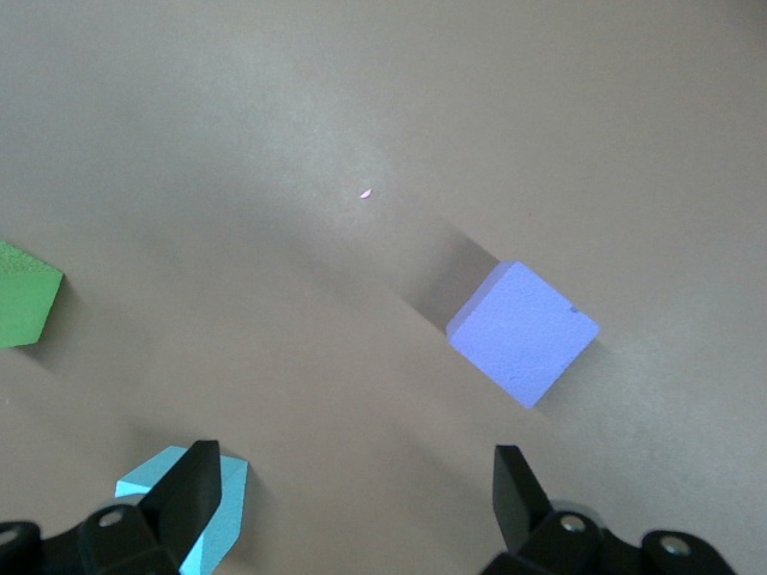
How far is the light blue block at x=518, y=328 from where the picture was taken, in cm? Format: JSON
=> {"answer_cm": 25.4}
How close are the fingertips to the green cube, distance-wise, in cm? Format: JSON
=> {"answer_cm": 30.3}
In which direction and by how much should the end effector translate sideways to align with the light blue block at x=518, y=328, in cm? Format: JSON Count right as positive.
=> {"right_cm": 8.2}
